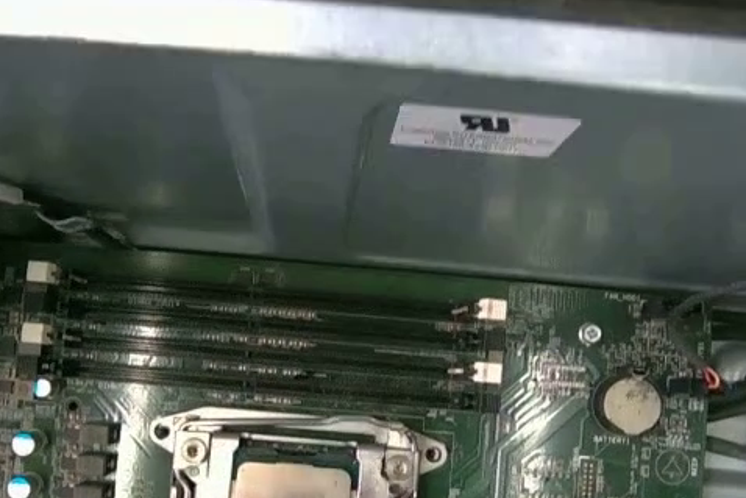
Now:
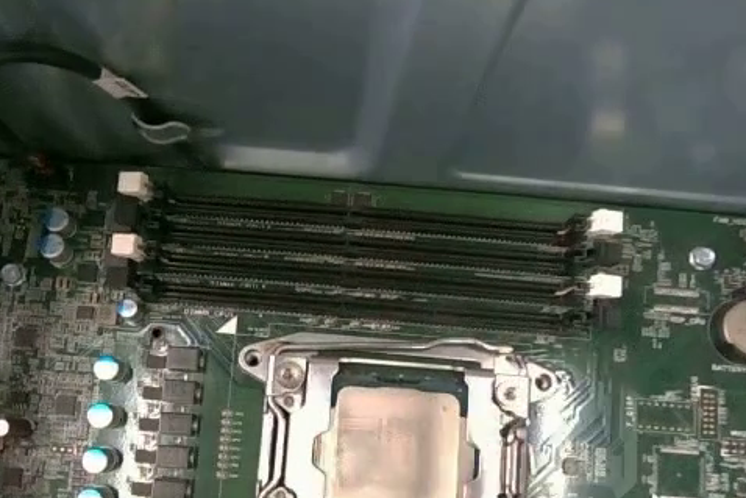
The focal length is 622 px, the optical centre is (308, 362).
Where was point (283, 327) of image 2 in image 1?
[191, 401]
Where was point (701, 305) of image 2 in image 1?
[587, 379]
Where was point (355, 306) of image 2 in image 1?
[259, 381]
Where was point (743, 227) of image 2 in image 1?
[632, 302]
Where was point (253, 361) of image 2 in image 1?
[162, 433]
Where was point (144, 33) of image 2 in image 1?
[24, 166]
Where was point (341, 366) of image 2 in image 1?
[241, 441]
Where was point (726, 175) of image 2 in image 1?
[606, 267]
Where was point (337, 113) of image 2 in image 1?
[227, 216]
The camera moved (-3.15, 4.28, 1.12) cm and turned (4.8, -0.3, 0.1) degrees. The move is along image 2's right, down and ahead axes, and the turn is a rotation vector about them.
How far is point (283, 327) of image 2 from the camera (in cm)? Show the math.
Same point in image 1: (191, 401)
Lens distortion: small
Corrected for the turn = (191, 401) rotated by (-4.8, 0.3, -0.1) degrees = (193, 454)
Disparity in y = 454 − 327 = 127 px
Pixels from centre = 454 − 362 = 92 px
Depth = (focal length × move down − pixels from centre × move ahead) / disparity = (622 × 4.28 − 92 × 1.12) / 127 = (2662.16 − 103.04) / 127 = 2559.12 / 127 = 20.2 cm
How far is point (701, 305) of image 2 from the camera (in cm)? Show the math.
Same point in image 1: (587, 379)
Lens distortion: small
Corrected for the turn = (587, 379) rotated by (-4.8, 0.3, -0.1) degrees = (593, 431)
Disparity in y = 431 − 305 = 126 px
Pixels from centre = 431 − 362 = 69 px
Depth = (focal length × move down − pixels from centre × move ahead) / disparity = (622 × 4.28 − 69 × 1.12) / 126 = (2662.16 − 77.28) / 126 = 2584.88 / 126 = 20.5 cm
